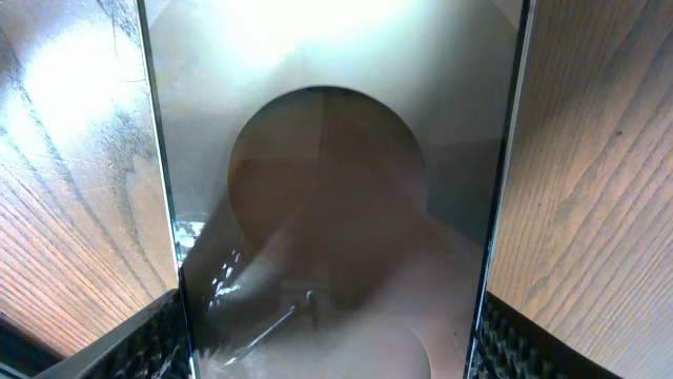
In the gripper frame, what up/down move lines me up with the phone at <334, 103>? up: 5.5 cm
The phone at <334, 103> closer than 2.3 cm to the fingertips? nope
